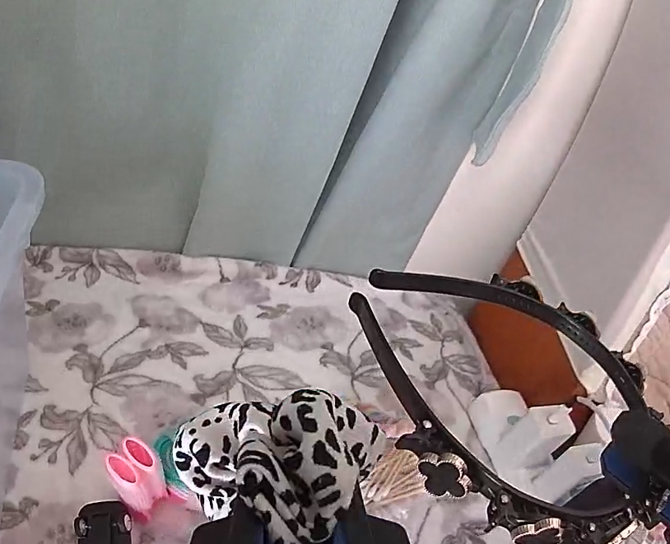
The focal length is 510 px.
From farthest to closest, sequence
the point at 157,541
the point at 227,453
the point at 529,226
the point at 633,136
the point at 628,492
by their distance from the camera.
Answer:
the point at 529,226, the point at 633,136, the point at 157,541, the point at 628,492, the point at 227,453

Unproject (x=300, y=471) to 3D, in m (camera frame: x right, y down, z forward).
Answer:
(-0.007, 0.043, 0.103)

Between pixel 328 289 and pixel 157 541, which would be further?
pixel 328 289

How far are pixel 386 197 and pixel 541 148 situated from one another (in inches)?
7.06

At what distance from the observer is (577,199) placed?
437 millimetres

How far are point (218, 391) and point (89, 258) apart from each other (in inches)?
7.59

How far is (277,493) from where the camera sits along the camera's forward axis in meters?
0.10

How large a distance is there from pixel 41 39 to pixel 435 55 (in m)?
0.29

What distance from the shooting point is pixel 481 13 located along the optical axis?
35.1cm

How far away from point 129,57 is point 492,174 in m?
0.37

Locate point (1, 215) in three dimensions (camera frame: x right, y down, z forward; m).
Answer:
(-0.214, -0.045, 0.278)

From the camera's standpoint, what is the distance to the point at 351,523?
3.77 inches

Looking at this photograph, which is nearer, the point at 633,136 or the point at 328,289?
the point at 633,136

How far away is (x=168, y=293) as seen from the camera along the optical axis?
456 mm

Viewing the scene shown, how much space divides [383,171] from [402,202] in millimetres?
55

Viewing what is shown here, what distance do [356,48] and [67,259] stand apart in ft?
1.06

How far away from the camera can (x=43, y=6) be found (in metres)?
0.28

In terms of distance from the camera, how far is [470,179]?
1.705ft

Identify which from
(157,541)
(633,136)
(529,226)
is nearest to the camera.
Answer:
(157,541)

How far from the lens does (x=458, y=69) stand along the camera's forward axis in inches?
15.34

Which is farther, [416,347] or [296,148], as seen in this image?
[416,347]

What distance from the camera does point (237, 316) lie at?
1.507 feet

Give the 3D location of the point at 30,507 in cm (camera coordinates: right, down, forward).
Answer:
(-19.7, 14.7, 25.8)
